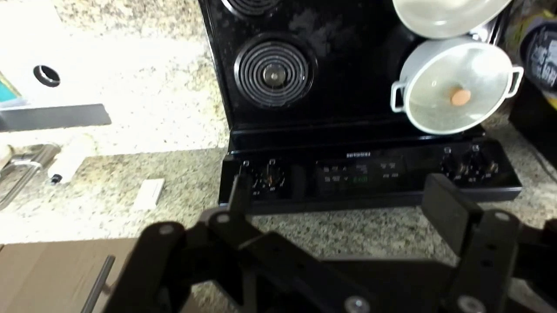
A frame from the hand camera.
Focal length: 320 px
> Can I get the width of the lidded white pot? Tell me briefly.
It's about 241 millimetres across.
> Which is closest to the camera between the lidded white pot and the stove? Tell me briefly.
The nearer one is the lidded white pot.
